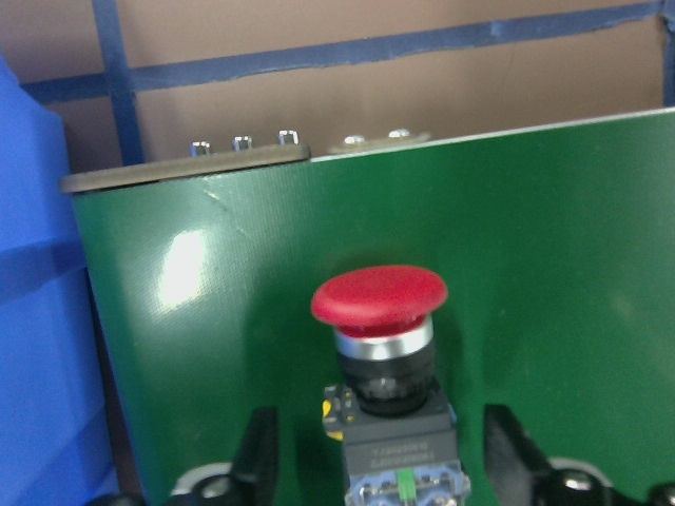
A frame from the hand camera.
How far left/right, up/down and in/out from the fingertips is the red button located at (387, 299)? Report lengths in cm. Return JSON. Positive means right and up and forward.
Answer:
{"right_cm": 0.1, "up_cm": 4.7, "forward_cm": -1.6}
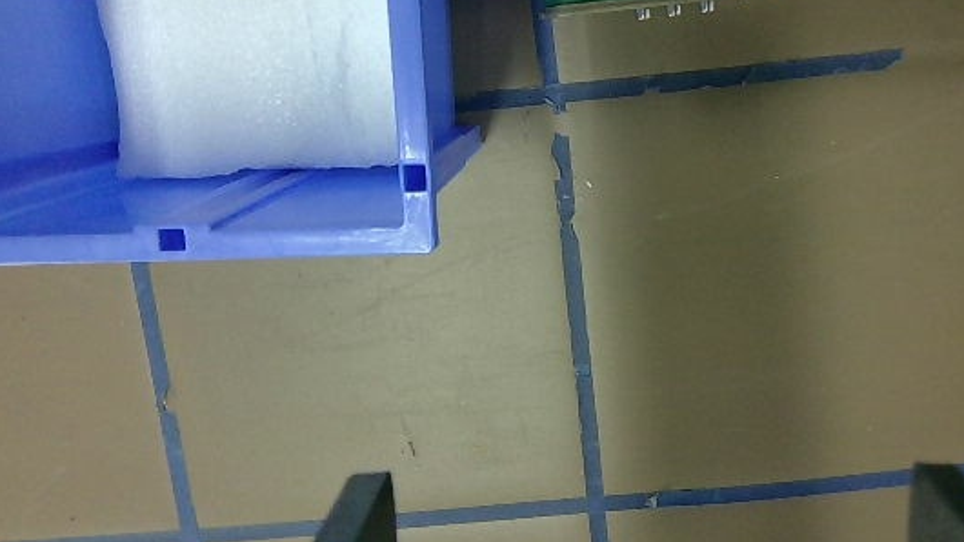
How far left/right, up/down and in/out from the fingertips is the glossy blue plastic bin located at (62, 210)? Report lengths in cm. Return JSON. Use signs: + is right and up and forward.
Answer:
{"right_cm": -23.4, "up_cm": 2.5, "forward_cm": 20.1}
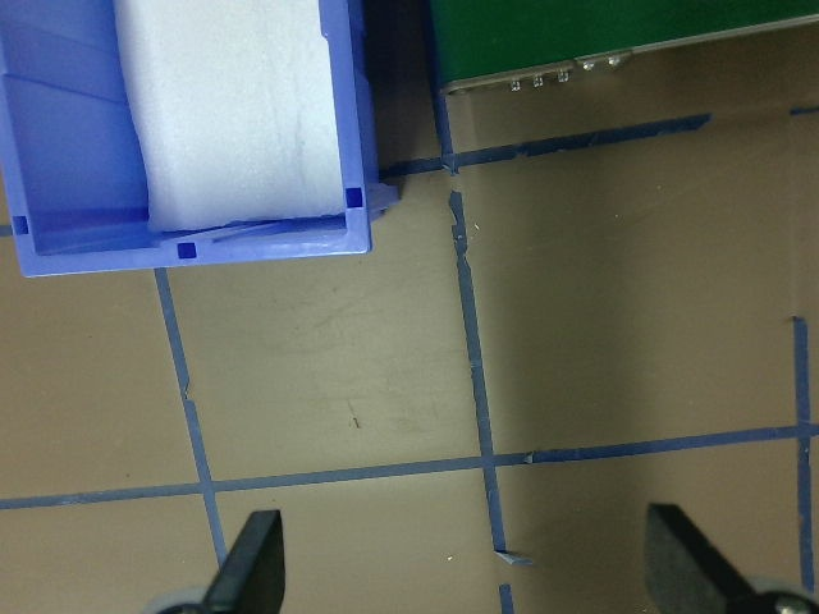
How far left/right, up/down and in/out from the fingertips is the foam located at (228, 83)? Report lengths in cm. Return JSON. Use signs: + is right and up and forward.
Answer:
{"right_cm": -13.8, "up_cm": 18.1, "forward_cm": 26.0}
